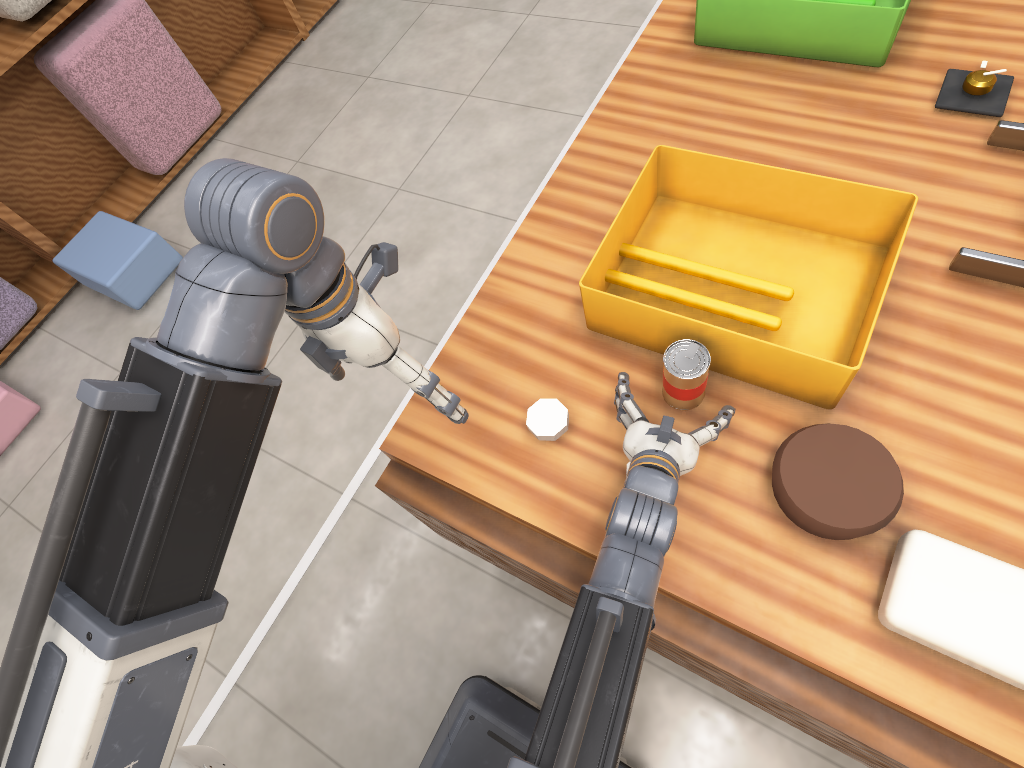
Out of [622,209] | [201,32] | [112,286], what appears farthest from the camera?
[201,32]

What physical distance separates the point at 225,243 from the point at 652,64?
3.724 feet

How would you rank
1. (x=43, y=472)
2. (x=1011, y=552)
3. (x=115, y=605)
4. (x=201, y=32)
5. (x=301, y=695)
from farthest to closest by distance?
1. (x=201, y=32)
2. (x=43, y=472)
3. (x=301, y=695)
4. (x=1011, y=552)
5. (x=115, y=605)

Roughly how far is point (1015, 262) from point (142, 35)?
3.124 m

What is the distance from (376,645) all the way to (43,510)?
4.611ft

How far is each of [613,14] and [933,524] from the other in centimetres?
278.6

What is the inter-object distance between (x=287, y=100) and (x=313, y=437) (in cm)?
193.7

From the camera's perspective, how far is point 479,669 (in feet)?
5.192

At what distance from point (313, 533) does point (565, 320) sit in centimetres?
127.2

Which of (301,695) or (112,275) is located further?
(112,275)

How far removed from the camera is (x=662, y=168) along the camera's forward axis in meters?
0.995

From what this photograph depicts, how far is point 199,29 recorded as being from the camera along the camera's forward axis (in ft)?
9.814

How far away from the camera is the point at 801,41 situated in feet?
3.677

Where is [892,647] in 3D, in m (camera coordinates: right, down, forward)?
(0.438, 0.304, 0.683)

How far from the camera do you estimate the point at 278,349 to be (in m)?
2.246

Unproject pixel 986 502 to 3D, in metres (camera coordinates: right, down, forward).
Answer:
(0.585, 0.146, 0.731)

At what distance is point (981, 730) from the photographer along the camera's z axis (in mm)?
633

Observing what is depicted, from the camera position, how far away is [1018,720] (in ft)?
2.068

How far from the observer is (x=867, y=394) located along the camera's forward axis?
0.823 metres

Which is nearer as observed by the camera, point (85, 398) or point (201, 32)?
point (85, 398)

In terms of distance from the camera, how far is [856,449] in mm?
744

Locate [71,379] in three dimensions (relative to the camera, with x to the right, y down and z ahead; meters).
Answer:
(-1.783, -0.018, 2.400)

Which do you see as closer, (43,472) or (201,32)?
(43,472)
